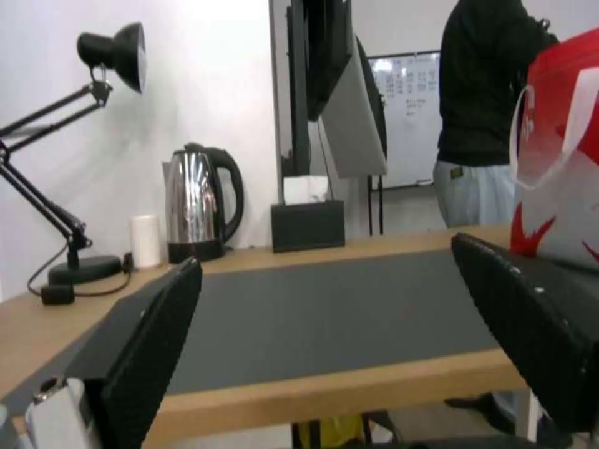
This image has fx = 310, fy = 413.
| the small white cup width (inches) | 2.5 |
